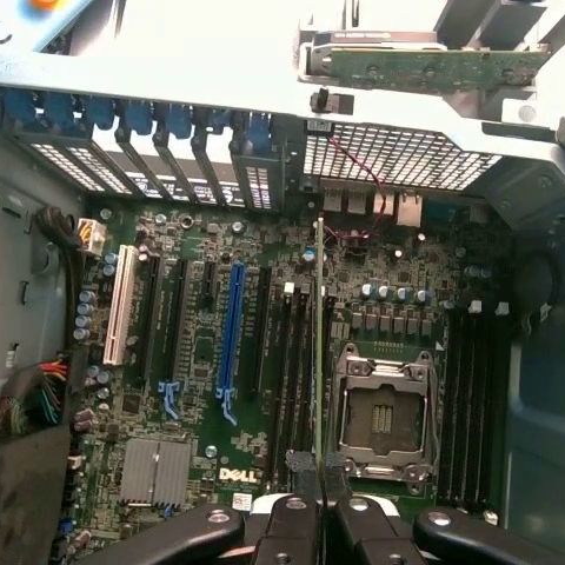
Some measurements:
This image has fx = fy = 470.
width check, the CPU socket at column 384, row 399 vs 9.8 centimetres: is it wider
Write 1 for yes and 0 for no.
0

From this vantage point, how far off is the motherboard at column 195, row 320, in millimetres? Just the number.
345

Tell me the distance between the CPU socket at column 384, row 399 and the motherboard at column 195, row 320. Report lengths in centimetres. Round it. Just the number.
15

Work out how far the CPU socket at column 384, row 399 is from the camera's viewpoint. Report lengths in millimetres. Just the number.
338

